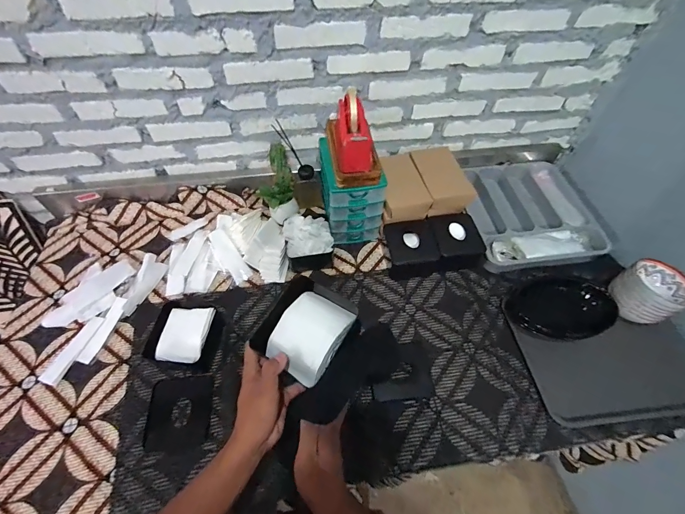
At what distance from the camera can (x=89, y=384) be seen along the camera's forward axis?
0.685 m

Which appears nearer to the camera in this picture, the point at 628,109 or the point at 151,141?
the point at 151,141

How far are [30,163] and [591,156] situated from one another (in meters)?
1.612

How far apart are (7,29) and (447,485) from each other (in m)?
1.884

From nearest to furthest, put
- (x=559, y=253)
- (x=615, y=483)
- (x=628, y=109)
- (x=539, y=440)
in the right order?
(x=539, y=440), (x=559, y=253), (x=628, y=109), (x=615, y=483)

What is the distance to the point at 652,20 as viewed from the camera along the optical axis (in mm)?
755

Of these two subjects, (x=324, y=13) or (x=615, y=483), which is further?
(x=615, y=483)

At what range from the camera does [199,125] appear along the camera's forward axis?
811 millimetres

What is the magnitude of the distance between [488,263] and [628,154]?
55.2 cm

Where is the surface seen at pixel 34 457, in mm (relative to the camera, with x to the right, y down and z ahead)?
(-579, 376, 611)

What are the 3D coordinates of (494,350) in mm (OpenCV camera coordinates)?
(335, 207, 724)

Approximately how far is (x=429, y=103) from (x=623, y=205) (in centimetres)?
70.6

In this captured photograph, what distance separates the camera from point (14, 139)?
784mm

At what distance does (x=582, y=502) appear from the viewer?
50.15 inches

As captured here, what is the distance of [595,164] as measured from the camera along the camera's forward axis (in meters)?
1.028

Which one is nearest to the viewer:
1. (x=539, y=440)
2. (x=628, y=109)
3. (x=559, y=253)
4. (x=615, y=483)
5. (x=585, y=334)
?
(x=539, y=440)

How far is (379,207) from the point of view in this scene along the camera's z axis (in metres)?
0.808

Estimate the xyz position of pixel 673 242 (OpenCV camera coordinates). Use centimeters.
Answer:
(90.6, -4.0, 89.7)

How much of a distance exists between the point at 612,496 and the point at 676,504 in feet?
0.627

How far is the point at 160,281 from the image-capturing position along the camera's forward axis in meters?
0.822

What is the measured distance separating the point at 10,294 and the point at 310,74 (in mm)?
1205

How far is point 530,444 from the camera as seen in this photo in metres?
0.624

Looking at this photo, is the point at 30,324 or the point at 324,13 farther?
the point at 30,324
